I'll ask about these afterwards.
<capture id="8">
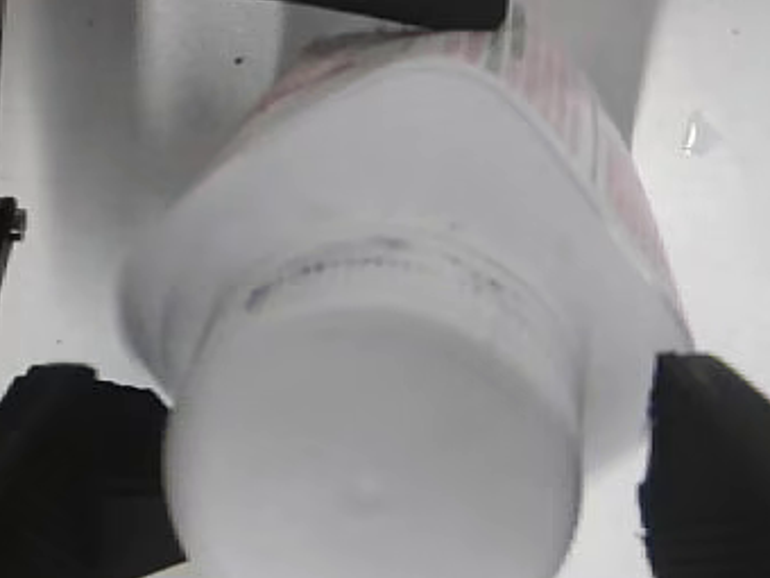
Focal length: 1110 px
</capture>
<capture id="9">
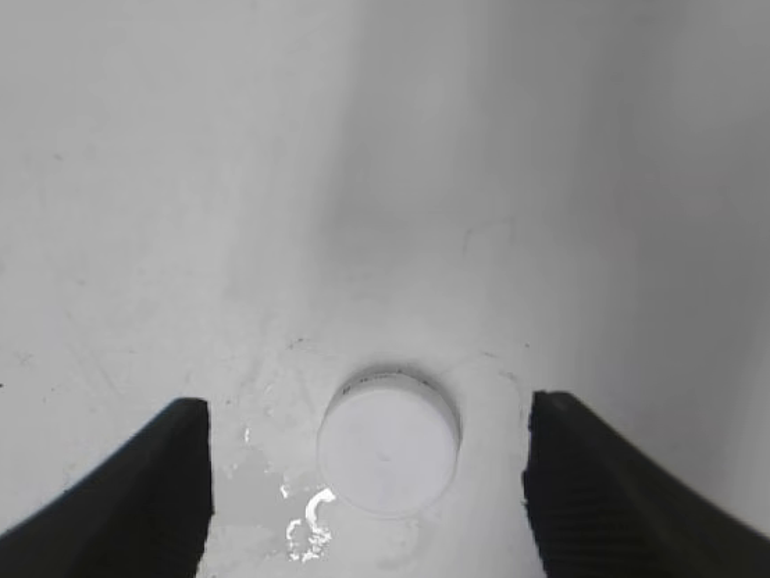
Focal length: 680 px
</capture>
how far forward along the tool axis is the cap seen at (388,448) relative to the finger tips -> 4.7 cm
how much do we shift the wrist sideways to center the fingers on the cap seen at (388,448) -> right: 0.5 cm
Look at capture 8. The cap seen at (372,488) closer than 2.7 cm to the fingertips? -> yes
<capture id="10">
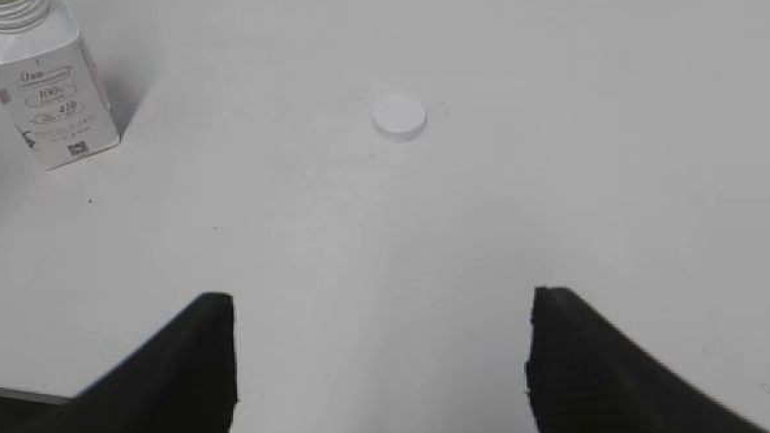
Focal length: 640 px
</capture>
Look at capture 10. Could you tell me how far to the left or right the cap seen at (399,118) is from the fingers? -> right: 1.5 cm
